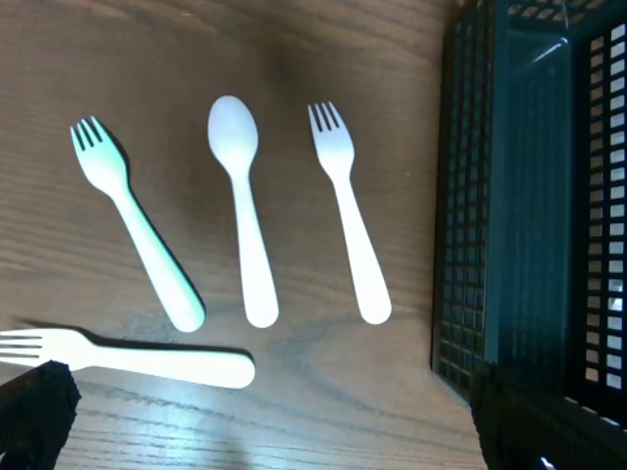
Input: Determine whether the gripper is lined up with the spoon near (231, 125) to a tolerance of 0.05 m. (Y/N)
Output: Y
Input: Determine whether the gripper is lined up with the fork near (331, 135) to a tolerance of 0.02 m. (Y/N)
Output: N
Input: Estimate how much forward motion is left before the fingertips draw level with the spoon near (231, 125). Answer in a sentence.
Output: Along the tool axis, the spoon near (231, 125) sits beyond the tool tip by 22.1 cm.
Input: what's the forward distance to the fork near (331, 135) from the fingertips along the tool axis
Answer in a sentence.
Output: Moving straight along its axis, the tool tip reaches the level of the fork near (331, 135) after 22.5 cm.
